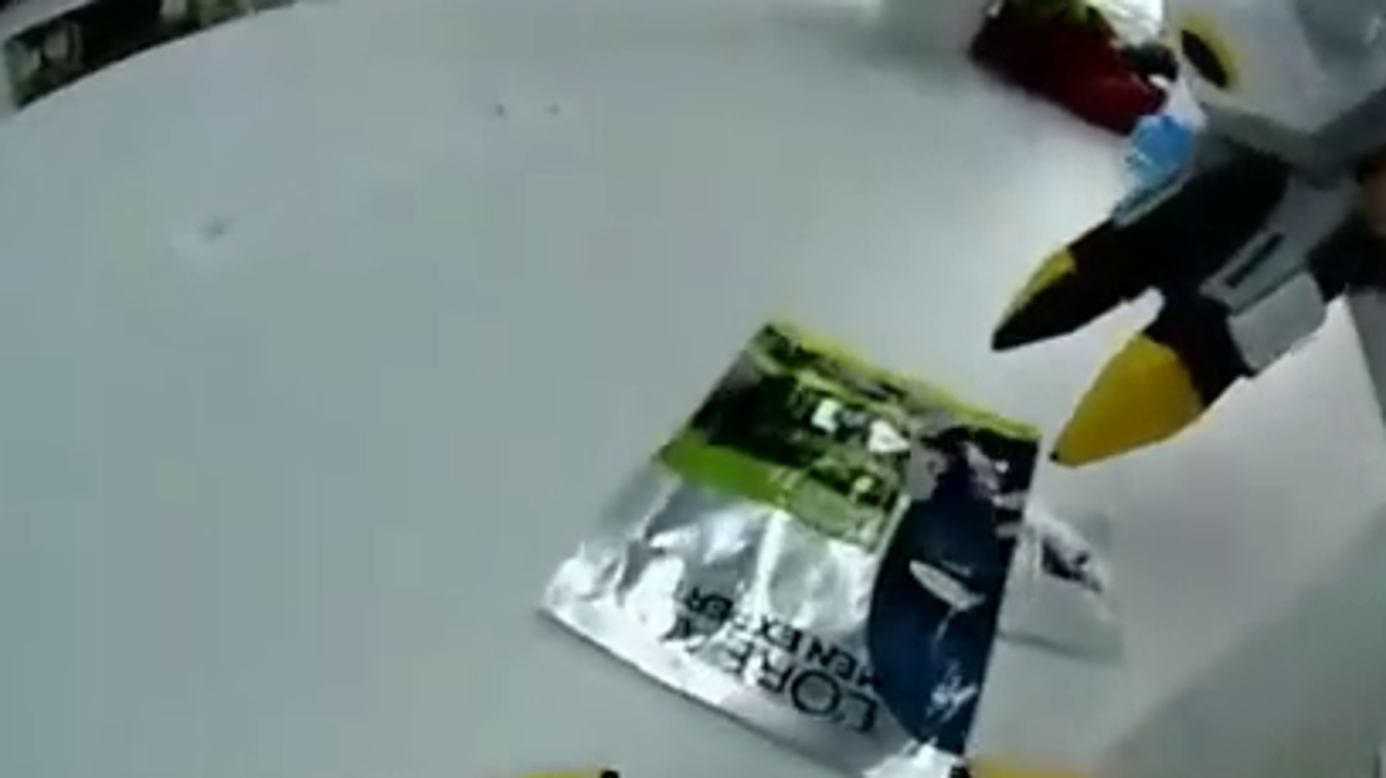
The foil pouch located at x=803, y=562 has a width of 12.0 centimetres.
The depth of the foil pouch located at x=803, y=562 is 21.0 centimetres.
